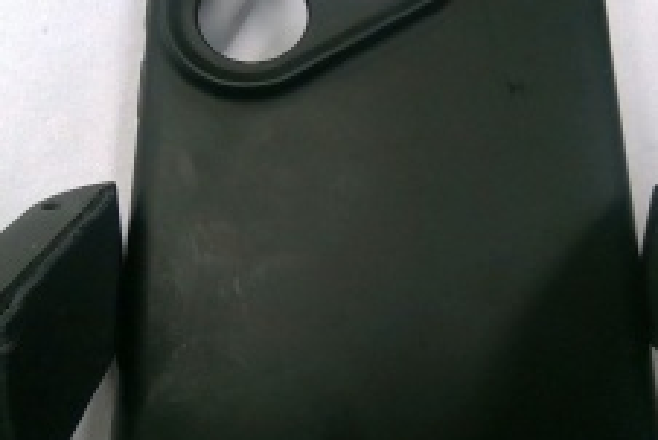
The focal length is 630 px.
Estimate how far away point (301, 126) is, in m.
0.090
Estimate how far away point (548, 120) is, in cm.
9.3
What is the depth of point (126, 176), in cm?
10.7
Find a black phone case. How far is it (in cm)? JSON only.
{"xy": [388, 403], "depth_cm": 8.1}
